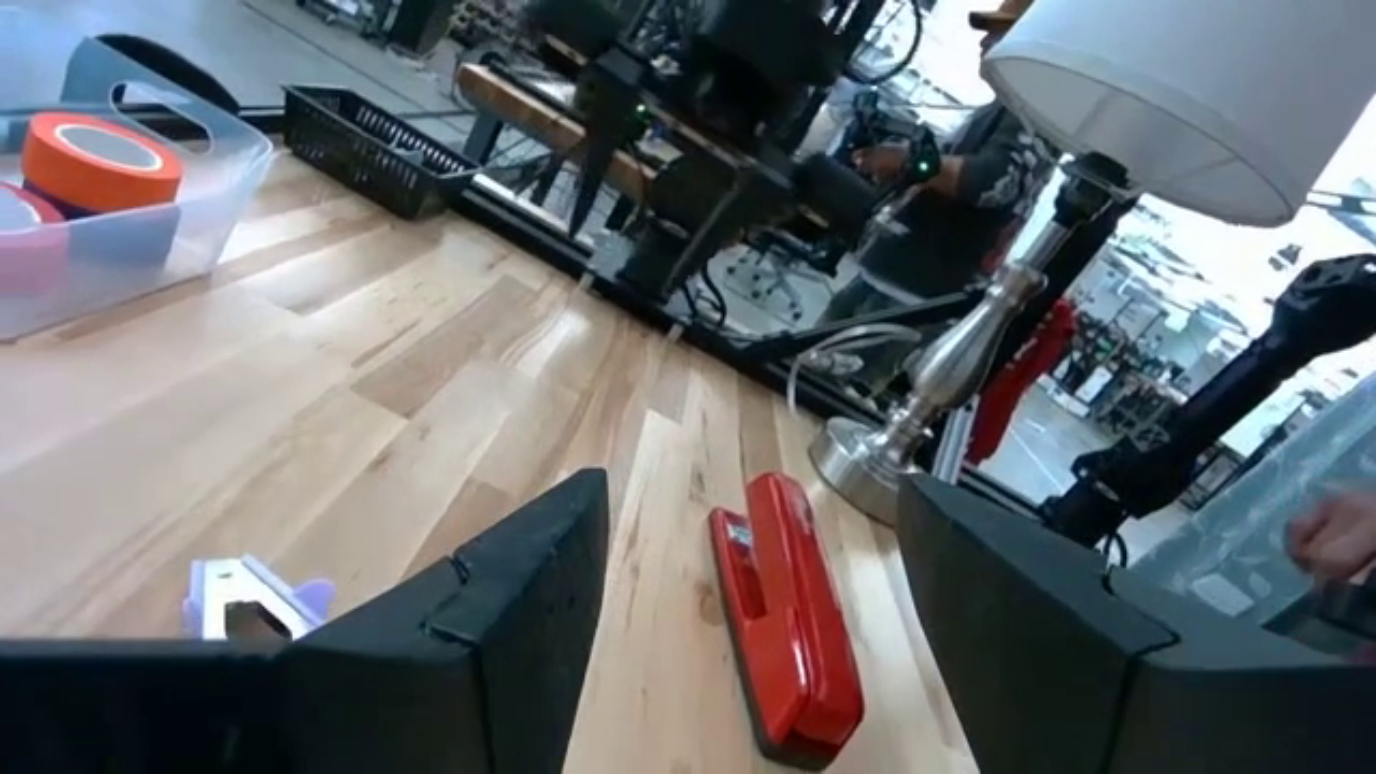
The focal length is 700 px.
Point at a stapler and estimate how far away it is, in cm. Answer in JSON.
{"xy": [790, 641], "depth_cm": 34.8}
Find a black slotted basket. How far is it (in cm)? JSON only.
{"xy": [347, 136], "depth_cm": 60.1}
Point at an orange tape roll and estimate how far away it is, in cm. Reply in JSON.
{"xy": [93, 164], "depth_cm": 33.7}
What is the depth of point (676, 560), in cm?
42.5
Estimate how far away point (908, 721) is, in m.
0.412
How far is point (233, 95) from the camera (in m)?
0.573
